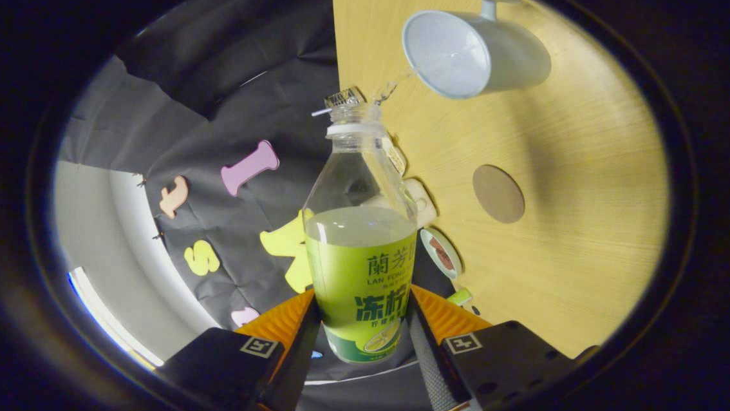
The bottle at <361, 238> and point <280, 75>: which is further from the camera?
point <280, 75>
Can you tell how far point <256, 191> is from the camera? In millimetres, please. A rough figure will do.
787
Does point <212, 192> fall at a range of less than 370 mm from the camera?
no
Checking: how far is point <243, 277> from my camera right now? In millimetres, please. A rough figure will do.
811
